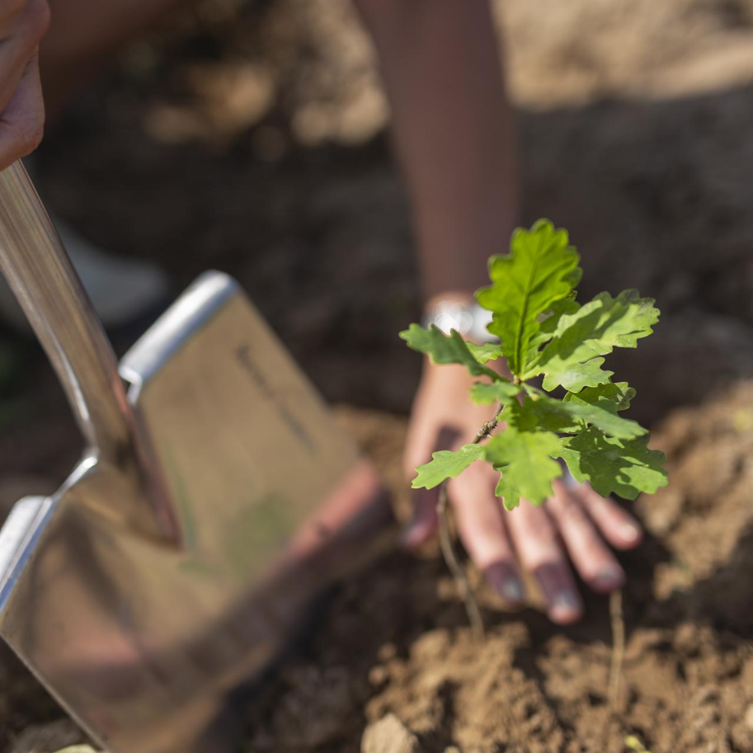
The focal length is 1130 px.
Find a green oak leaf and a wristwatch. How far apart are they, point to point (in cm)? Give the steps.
Green oak leaf: pixel (527, 289), depth ≈ 52.8 cm
Wristwatch: pixel (461, 319), depth ≈ 84.0 cm
Offset in the image plane ≈ 0.8 cm
Depth offset = 84.0 - 52.8 = 31.2 cm
Total distance = sqrt(offset in the image plane^2 + depth offset^2) = sqrt(0.8^2 + 31.2^2) = 31.2 cm
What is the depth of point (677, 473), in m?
0.826
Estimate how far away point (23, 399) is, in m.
1.038
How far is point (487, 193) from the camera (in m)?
0.877
